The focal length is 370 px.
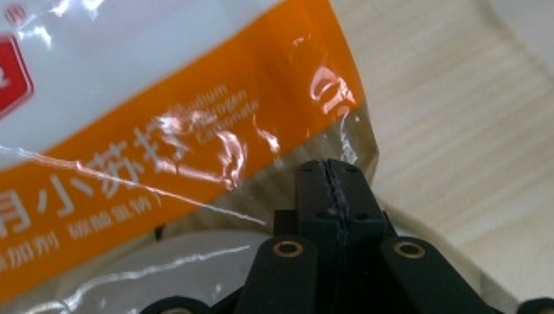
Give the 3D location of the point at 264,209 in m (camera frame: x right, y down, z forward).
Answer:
(-0.004, 0.017, 0.118)

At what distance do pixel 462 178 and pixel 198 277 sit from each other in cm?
9.9

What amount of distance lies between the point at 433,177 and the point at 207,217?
0.271 feet

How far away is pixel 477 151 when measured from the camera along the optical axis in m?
0.135

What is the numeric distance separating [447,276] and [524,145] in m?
0.102

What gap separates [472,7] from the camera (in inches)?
6.24

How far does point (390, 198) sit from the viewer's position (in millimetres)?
130

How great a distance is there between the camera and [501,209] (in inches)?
5.00

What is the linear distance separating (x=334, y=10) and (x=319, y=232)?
116mm

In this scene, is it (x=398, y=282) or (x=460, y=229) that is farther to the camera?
(x=460, y=229)

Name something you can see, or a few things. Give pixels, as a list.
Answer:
- bag (146, 126)

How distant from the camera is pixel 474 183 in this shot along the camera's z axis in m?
0.131

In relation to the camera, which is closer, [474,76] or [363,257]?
[363,257]

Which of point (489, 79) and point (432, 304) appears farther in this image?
point (489, 79)

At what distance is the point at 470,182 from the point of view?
0.131 meters

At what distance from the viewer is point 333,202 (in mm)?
85

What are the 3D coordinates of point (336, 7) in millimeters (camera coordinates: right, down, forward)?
(27, -66, 162)

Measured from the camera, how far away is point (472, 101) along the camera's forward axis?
142 mm
